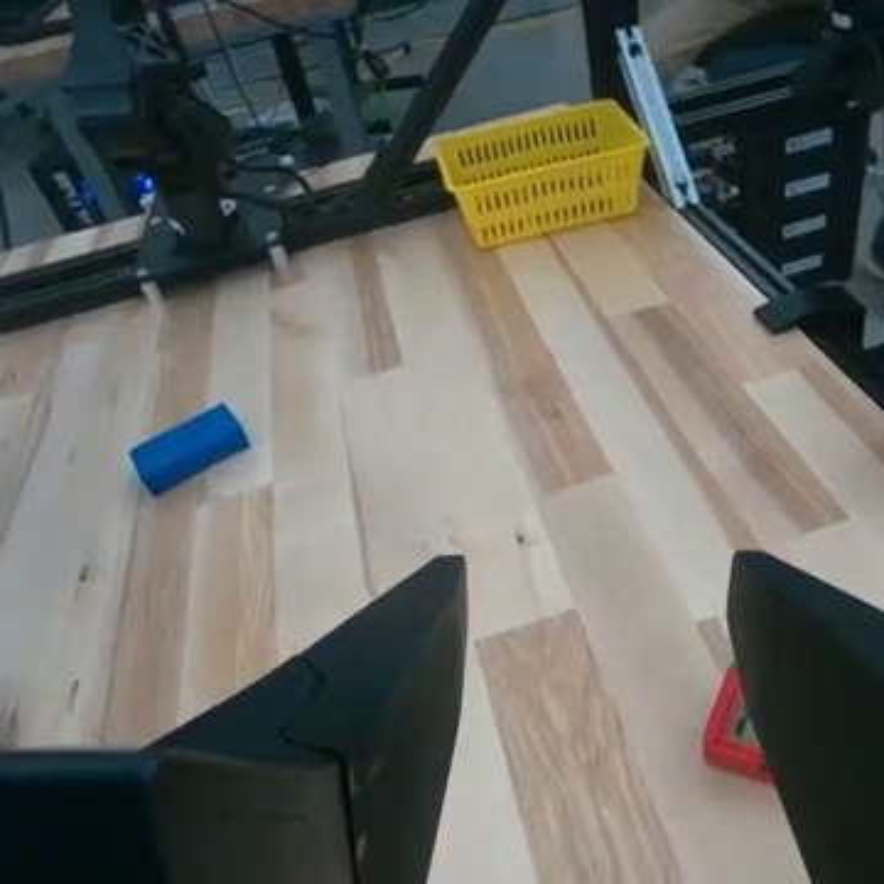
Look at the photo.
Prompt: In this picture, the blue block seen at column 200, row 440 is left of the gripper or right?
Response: Left

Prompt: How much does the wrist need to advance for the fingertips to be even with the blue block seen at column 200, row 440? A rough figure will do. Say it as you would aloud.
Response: Thirty-four centimetres

